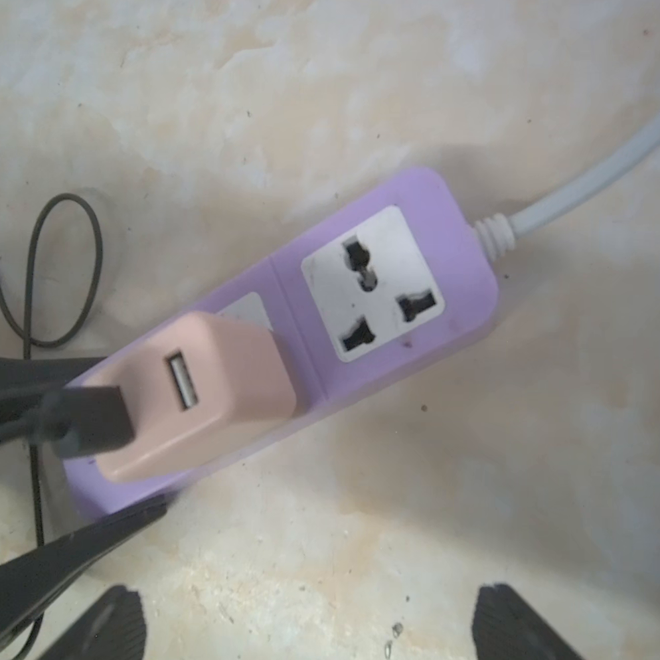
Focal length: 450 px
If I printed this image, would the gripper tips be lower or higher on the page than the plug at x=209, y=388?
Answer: The gripper tips are lower in the image.
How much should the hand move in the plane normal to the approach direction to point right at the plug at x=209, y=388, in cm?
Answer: Move 2.3 cm to the left and 3.3 cm up.
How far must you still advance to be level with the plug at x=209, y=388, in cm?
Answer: 2.0 cm or so.
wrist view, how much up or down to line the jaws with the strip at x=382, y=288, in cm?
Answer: Nudge it 4.1 cm up.
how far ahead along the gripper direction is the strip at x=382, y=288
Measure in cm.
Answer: Still 5.4 cm.
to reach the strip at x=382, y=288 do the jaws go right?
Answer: yes
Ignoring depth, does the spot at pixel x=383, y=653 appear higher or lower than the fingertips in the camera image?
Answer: The spot at pixel x=383, y=653 is lower in the camera image.
